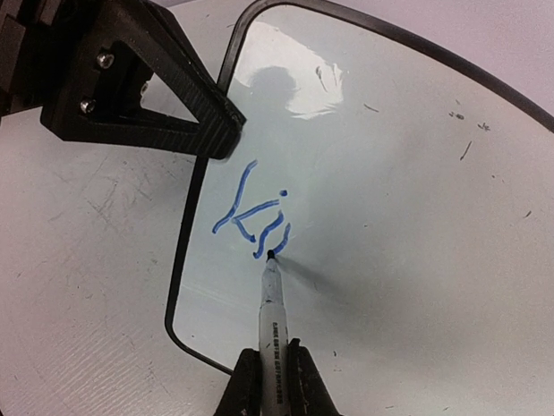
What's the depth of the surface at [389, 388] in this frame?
15.4 centimetres.
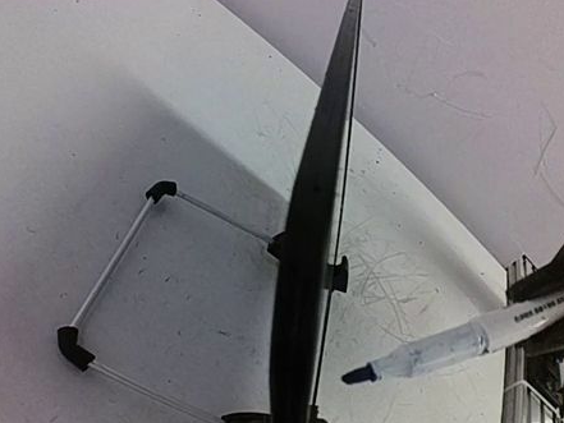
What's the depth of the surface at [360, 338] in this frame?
34.7 centimetres.
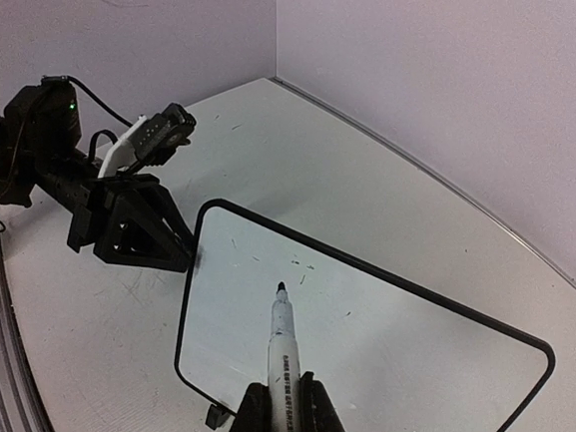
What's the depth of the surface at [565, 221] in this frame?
44.0 centimetres.
